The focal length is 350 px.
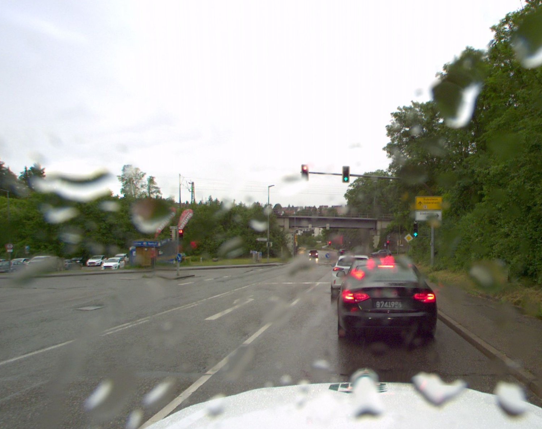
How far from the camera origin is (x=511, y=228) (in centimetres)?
1021

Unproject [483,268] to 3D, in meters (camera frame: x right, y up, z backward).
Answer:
(8.22, -2.03, -11.98)

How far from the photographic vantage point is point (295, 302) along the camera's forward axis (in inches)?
419

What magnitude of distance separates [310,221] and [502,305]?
233 ft

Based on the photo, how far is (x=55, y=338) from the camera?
725 cm

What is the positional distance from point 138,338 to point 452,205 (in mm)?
21096

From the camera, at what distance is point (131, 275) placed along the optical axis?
30.6 m

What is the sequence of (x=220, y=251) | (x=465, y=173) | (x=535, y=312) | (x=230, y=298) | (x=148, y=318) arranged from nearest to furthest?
(x=535, y=312)
(x=148, y=318)
(x=230, y=298)
(x=465, y=173)
(x=220, y=251)

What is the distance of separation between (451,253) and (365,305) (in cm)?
1524

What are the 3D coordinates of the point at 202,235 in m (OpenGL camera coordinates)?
(-11.03, -3.80, -64.84)

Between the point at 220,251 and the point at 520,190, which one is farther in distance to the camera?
the point at 220,251

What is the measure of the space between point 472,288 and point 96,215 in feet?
203

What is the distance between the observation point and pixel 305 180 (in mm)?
21323

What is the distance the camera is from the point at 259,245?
211 feet

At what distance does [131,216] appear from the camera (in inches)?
2721

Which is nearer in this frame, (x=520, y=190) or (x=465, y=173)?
(x=520, y=190)

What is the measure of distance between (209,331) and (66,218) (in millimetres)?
62172

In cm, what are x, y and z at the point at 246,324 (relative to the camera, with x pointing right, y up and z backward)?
(-47, -234, -765)

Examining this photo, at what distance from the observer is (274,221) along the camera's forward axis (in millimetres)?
68692

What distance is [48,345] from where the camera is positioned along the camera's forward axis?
269 inches

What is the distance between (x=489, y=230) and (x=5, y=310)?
16245 millimetres

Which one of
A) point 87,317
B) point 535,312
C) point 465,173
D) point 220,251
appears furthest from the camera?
point 220,251
